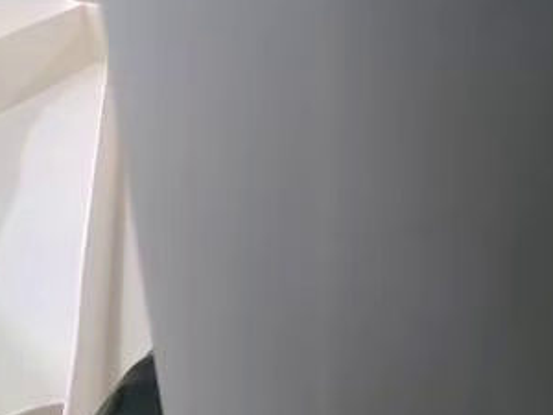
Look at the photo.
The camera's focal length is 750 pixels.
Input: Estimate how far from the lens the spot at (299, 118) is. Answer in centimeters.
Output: 4.9 centimeters, roughly.
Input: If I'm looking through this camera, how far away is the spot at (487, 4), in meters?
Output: The depth is 0.044 meters.
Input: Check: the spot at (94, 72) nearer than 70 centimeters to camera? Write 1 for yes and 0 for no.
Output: 1
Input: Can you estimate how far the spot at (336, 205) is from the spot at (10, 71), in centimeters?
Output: Somewhere around 33.1 centimeters.
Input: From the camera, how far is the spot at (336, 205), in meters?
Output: It's roughly 0.050 meters from the lens.
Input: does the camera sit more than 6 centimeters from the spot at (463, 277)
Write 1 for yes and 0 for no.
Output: 0
